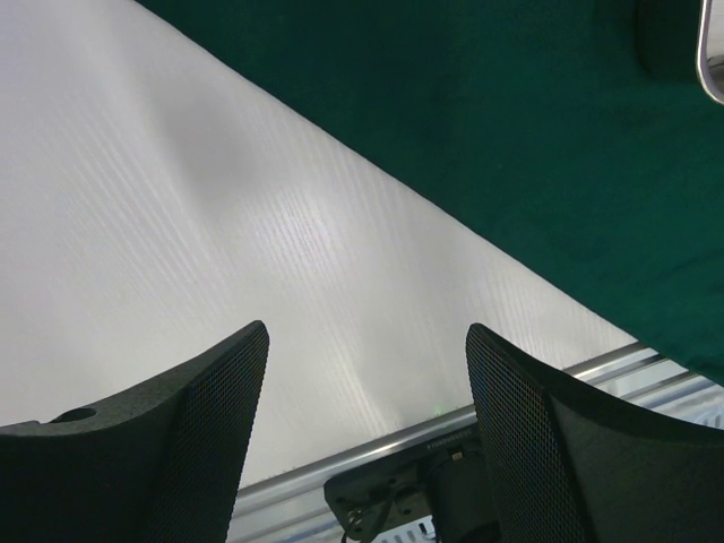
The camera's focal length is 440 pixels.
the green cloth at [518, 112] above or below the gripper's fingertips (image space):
above
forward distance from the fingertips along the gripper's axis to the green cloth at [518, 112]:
0.123 metres
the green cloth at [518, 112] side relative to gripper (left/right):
right
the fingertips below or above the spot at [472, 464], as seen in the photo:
above
